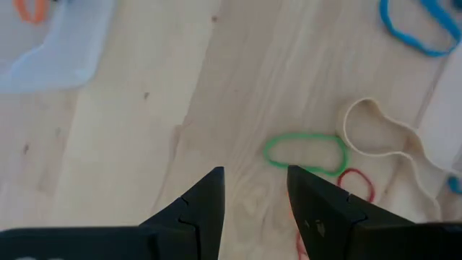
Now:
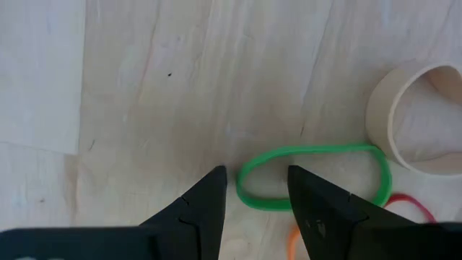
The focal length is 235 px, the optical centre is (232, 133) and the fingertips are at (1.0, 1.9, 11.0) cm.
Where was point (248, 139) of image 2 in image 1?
[273, 127]
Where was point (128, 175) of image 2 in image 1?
[205, 144]
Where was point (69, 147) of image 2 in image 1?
[178, 120]
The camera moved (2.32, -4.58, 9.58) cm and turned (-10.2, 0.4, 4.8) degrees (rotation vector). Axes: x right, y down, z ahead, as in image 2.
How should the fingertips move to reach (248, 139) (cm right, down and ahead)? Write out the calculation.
Match in image 1: (273, 127)
Lens distortion: small
Corrected for the turn = (273, 127) rotated by (10.2, -0.4, -4.8) degrees = (270, 81)
Parallax in y = 81 - 139 = -58 px
Pixels from centre = 81 - 133 = -52 px
Depth = (focal length * move down - pixels from centre * move ahead) / parallax = (235 * (-4.58) - (-52) * 9.58) / (-58) = (-1076.3 - (-498.16)) / (-58) = -578.14 / (-58) = 10.0 cm
Right of the camera = (x - centre x) * depth / focal length = (248 - 232) * 10.0 / 235 = 0.7 cm
Down from the camera = (y - centre y) * depth / focal length = (139 - 133) * 10.0 / 235 = 0.3 cm
Offset = (right, down, depth) - fingertips = (0.7, 0.3, 10.0) - (1.0, 1.9, 11.0) = (-0.3, -1.6, -1.0) cm
Between the fingers? no
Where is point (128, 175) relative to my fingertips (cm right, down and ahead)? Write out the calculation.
Match in image 1: (205, 144)
Lens distortion: small
Corrected for the turn = (205, 144) rotated by (10.2, -0.4, -4.8) degrees = (202, 104)
Parallax in x = 202 - 128 = 74 px
Pixels from centre = 202 - 232 = -30 px
Depth = (focal length * move right - pixels from centre * move ahead) / parallax = (235 * 2.32 - (-30) * 9.58) / 74 = (545.2 - (-287.4)) / 74 = 832.6 / 74 = 11.3 cm
Right of the camera = (x - centre x) * depth / focal length = (128 - 232) * 11.3 / 235 = -5.0 cm
Down from the camera = (y - centre y) * depth / focal length = (175 - 133) * 11.3 / 235 = 2.0 cm
Offset = (right, down, depth) - fingertips = (-5.0, 2.0, 11.3) - (1.0, 1.9, 11.0) = (-6.0, 0.1, 0.3) cm
Between the fingers? no
